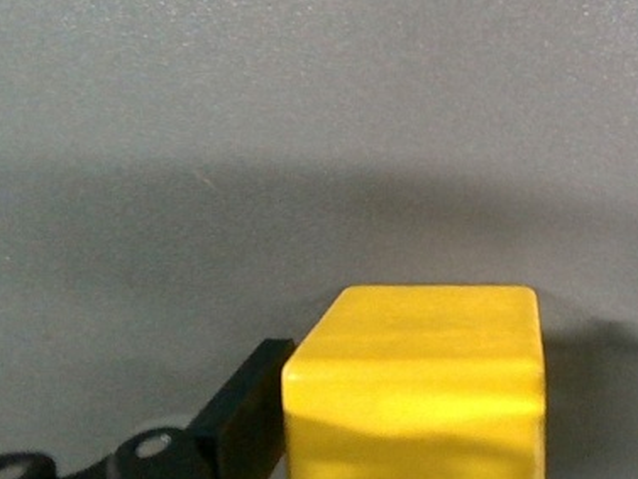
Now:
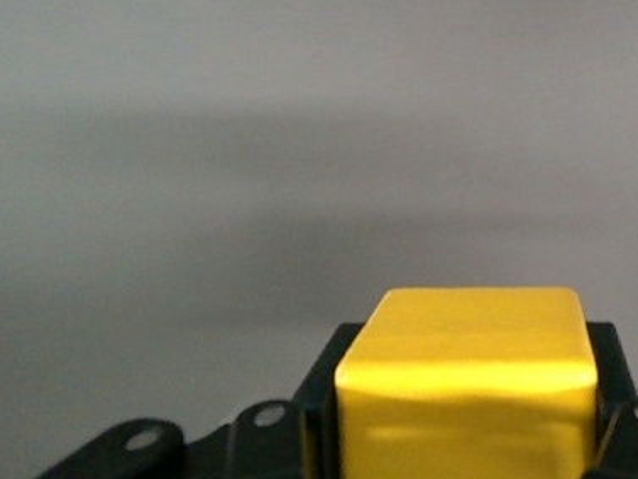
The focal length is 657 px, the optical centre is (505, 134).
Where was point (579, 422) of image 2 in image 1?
moved
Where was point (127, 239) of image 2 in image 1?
out of view
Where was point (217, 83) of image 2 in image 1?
out of view
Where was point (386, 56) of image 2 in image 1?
out of view
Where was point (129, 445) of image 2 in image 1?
on the gripper
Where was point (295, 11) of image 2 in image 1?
out of view
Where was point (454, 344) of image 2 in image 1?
moved
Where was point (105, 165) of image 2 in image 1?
out of view
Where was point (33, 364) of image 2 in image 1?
out of view
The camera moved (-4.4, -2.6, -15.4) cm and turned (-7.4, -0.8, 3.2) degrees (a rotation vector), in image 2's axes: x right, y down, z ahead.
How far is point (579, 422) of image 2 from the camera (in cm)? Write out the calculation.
In image 1: it moved, so can't triangulate
Estimated depth ≈ 12.7 cm
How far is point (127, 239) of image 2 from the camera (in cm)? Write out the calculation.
In image 1: out of view, so can't triangulate
Estimated depth ≈ 32.7 cm
